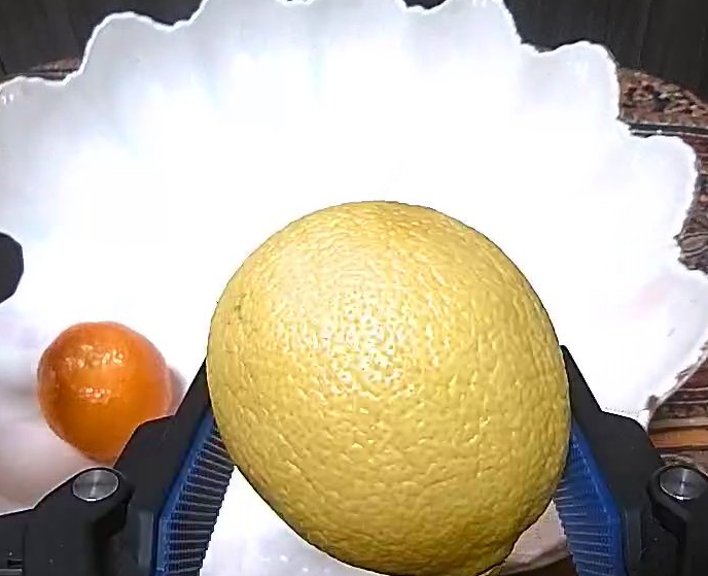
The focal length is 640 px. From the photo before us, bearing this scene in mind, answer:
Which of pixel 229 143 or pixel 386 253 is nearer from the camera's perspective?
pixel 386 253

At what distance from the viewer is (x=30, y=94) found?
24.9cm

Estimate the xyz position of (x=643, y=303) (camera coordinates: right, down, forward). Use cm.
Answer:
(8.8, 0.7, 18.1)

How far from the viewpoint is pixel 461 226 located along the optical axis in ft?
0.320

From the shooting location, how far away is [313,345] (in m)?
0.084

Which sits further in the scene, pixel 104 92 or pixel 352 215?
pixel 104 92

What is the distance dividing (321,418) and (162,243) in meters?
0.204

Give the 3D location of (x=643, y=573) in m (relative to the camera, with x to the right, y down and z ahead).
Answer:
(0.033, 0.035, 0.065)

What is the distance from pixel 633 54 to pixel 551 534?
71.8 cm

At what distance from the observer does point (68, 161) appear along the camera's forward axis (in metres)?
0.263

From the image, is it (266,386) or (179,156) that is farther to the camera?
(179,156)

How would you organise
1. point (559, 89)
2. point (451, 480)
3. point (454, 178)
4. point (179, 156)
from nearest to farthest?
1. point (451, 480)
2. point (559, 89)
3. point (454, 178)
4. point (179, 156)

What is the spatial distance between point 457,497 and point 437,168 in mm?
206

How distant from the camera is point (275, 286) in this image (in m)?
0.090

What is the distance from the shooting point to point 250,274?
9.4 centimetres

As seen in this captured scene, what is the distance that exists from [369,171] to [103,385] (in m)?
0.150

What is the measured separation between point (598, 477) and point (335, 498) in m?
0.036

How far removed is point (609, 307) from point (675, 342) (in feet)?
0.130

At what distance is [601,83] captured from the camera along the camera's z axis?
0.732 feet

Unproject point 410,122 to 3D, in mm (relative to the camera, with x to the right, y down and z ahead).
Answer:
(25, -74, 279)

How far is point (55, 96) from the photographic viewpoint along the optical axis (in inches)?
10.14

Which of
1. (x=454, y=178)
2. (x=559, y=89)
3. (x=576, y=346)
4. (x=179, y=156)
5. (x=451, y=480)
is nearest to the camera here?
(x=451, y=480)

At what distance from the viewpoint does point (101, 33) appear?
0.267m
